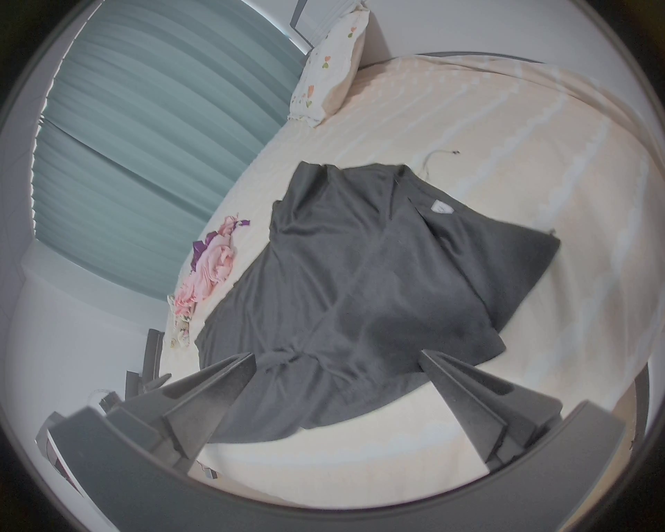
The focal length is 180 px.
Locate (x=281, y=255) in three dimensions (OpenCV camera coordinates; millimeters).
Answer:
(-82, -16, 282)

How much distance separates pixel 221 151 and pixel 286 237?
1456 millimetres

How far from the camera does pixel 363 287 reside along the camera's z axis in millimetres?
163

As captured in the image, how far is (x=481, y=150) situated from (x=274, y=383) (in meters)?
0.364

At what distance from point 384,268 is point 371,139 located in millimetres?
256

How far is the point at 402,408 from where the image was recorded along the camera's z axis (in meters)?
0.109

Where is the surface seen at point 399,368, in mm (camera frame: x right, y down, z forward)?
(51, 76, 118)

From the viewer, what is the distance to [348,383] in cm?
13.3

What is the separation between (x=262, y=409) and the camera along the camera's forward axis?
0.183 meters

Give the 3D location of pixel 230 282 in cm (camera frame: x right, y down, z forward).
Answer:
(-25.2, 4.3, 40.8)

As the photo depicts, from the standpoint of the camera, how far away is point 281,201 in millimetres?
340

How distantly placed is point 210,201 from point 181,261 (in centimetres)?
83.1

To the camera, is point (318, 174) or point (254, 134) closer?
point (318, 174)

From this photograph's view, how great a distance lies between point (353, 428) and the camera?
0.401ft

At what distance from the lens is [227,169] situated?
1262mm

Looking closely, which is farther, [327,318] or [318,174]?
[318,174]

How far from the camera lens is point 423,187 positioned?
0.559ft

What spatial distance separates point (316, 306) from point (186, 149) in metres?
1.690

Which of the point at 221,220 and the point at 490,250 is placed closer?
the point at 490,250

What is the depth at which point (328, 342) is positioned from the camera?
0.160 m

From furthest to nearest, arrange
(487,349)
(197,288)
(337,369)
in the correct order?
(197,288)
(337,369)
(487,349)

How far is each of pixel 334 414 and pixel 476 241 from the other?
18.9 cm

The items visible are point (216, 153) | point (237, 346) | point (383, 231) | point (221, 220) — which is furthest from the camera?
point (216, 153)
